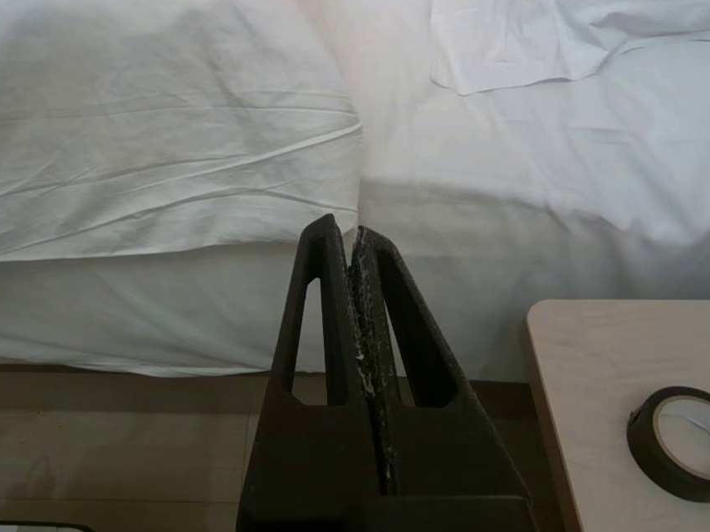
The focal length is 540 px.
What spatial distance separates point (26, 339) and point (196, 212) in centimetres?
26.0

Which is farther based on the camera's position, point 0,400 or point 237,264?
point 0,400

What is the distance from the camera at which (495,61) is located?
1.290 feet

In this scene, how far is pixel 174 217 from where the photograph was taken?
34.1 cm

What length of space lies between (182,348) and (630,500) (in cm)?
35.4

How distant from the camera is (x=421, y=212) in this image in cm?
36.9

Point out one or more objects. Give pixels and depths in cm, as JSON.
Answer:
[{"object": "wooden floor", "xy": [26, 439], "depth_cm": 78.7}, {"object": "pale wooden counter", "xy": [608, 363], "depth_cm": 33.6}, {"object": "whole bed", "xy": [26, 323], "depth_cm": 45.2}]

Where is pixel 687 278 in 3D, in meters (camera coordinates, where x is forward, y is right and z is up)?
(0.407, 0.240, -0.009)

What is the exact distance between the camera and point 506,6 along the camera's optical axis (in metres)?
0.418

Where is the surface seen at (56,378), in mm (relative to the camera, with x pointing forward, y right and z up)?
(857, -502, -189)

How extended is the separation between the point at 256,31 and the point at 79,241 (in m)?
0.178

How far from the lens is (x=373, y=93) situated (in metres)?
0.379

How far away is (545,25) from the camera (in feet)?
1.293

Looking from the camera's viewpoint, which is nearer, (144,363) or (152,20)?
(152,20)

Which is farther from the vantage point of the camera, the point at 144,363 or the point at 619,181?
the point at 144,363

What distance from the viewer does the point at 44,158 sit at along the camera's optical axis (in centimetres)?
32.2

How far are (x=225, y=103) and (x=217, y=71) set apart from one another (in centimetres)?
1.8

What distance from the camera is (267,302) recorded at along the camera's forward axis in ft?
1.398
